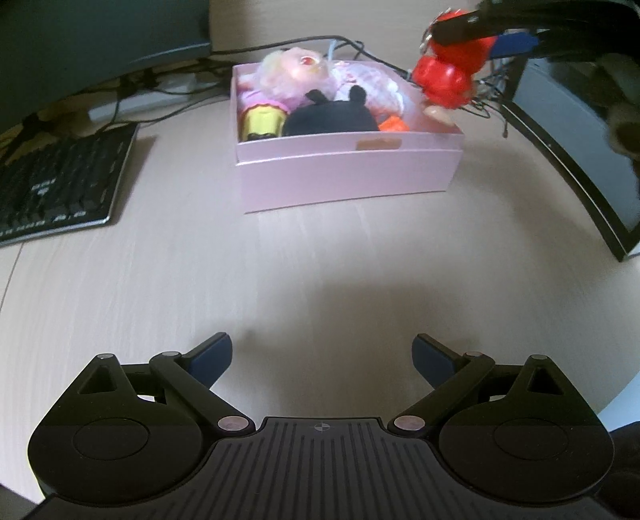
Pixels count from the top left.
Q1. how far the pink-haired doll at 296,76 from the pink box at 344,176
Report lengths in millimeters.
A1. Around 118 mm.

Q2. how far the black plush at 332,118 from the spot at pixel 109,140
Report lengths in millimeters.
A2. Around 234 mm.

Q3. how far the spot at pixel 509,266 from the spot at pixel 195,239
Report lengths in millimeters.
A3. Around 268 mm.

Q4. how far the spot at pixel 346,122 from the spot at pixel 324,415
Report lengths in millimeters.
A4. Around 216 mm.

